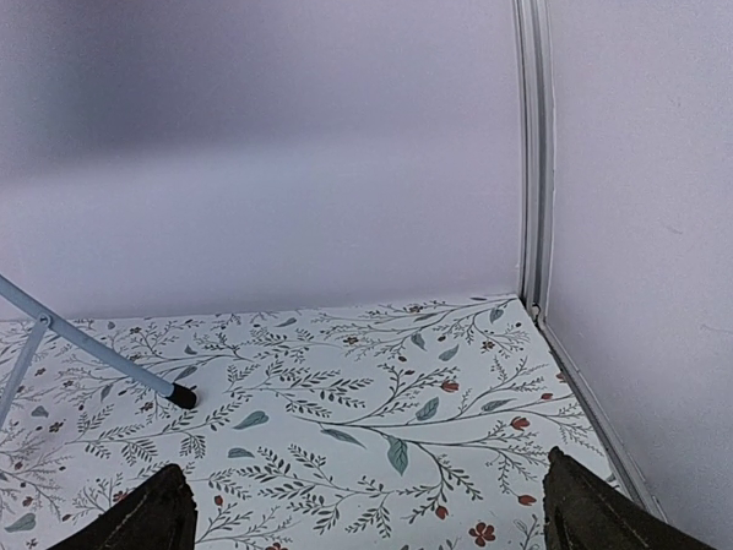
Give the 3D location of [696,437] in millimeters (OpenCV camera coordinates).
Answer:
(220, 108, 203)

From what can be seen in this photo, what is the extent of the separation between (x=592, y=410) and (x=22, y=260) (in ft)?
2.635

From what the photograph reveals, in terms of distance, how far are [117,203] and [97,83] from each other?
0.536 ft

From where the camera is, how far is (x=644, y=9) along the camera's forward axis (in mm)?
211

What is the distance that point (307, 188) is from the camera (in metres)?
0.475

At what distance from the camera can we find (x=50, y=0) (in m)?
0.366

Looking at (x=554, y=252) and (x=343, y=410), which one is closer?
(x=343, y=410)

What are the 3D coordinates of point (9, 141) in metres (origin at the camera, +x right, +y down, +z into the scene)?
(-0.531, -0.200, 0.441)

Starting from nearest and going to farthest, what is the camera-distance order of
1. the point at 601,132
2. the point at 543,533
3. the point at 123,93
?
the point at 543,533 → the point at 601,132 → the point at 123,93

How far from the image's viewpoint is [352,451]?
0.295 metres

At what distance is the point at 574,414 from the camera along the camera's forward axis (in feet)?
0.973

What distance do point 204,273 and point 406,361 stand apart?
11.48 inches

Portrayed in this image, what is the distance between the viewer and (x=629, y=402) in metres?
0.297

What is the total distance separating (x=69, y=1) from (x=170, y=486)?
0.607m

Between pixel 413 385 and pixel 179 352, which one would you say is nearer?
pixel 413 385

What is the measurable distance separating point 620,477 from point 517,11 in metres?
0.474

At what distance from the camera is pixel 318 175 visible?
46.9 centimetres

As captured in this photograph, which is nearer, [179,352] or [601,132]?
[601,132]

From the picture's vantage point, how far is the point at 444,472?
0.267 metres

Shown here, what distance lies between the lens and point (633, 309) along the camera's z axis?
0.296 m

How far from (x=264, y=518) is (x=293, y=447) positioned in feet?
0.227

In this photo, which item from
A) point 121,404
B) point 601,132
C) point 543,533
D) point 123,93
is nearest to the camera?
point 543,533

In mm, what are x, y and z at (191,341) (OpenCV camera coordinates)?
(-208, 79, 466)
